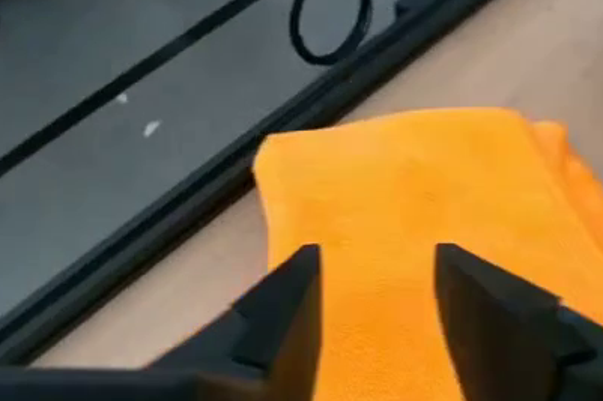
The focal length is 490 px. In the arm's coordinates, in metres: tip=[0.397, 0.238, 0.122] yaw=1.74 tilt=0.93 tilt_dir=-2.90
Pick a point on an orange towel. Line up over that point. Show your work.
Orange towel: at (390, 185)
Spot straight below the gripper: (382, 360)
Gap right in the image ≈ 0.008 m
Gap up in the image ≈ 0.082 m
Image right, in the arm's axes = (cos(yaw), sin(yaw)) = (cos(1.74), sin(1.74)) = (-0.168, 0.986)
Image up, in the arm's axes = (-sin(yaw), cos(yaw)) = (-0.986, -0.168)
Move = gap right × image right + gap up × image up = 0.008 × (-0.168, 0.986) + 0.082 × (-0.986, -0.168) = (-0.082, -0.006) m
Goal = tip + move = (0.397, 0.238) + (-0.082, -0.006) = (0.315, 0.232) m
Distance to move = √((-0.082)² + (-0.006)²) = 0.082 m
Lined up before moving (within 0.02 m)? 0.082 ≥ 0.02, so no
